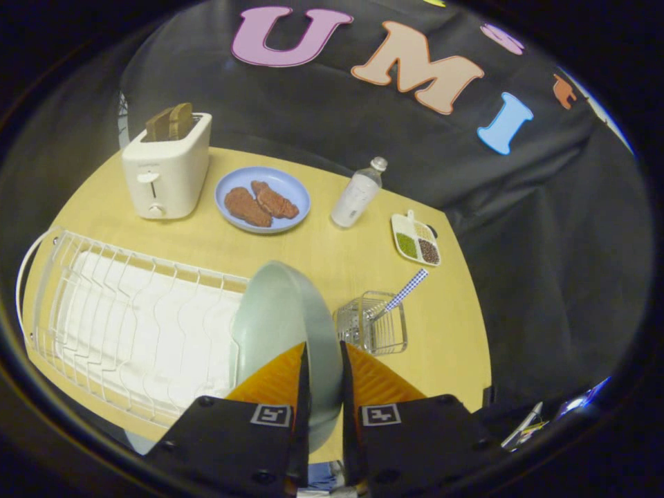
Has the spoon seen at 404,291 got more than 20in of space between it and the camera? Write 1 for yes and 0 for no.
0

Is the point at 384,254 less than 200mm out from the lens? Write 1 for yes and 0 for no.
0

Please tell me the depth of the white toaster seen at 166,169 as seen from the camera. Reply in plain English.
In this image, the depth of the white toaster seen at 166,169 is roughly 26.2cm.

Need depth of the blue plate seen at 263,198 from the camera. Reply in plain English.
The blue plate seen at 263,198 has a depth from the camera of 46.1cm.

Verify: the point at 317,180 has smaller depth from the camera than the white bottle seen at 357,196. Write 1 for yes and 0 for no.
0

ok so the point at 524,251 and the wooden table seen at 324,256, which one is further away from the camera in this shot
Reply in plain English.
Measured from the camera, the farther of the point at 524,251 and the wooden table seen at 324,256 is the point at 524,251.

